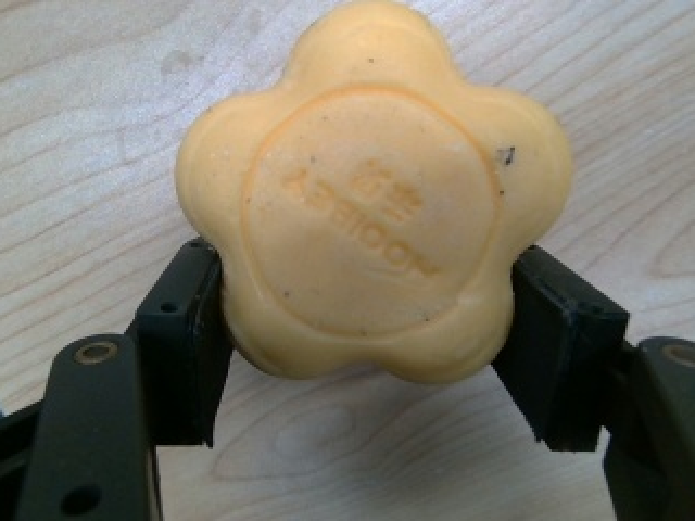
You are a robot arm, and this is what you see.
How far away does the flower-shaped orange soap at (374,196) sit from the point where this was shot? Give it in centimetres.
I'd estimate 7.1 centimetres.
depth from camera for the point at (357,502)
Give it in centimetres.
It's roughly 13.2 centimetres from the lens.
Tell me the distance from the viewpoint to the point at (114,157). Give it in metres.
Maybe 0.114 metres.
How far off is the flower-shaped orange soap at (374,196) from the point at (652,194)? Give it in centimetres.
8.0 centimetres
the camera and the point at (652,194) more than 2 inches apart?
yes
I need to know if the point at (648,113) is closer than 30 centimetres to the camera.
yes
